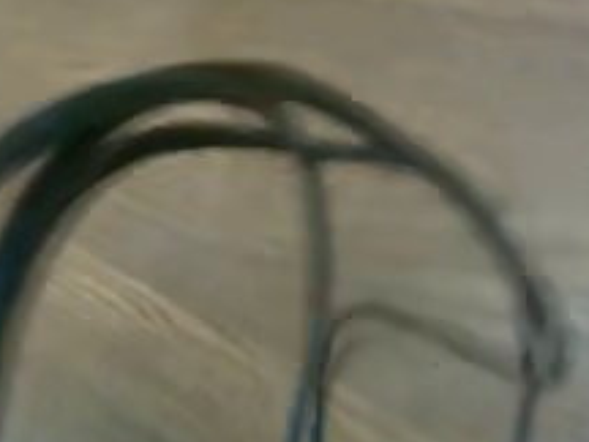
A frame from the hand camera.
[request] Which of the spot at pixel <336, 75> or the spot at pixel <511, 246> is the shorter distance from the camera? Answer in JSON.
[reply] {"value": "spot at pixel <511, 246>"}
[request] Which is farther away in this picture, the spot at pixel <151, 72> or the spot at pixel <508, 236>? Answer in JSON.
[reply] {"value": "spot at pixel <151, 72>"}
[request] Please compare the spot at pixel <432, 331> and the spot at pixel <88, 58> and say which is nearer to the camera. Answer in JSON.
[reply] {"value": "spot at pixel <432, 331>"}
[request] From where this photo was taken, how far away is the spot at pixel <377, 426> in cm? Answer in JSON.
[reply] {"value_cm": 44.8}
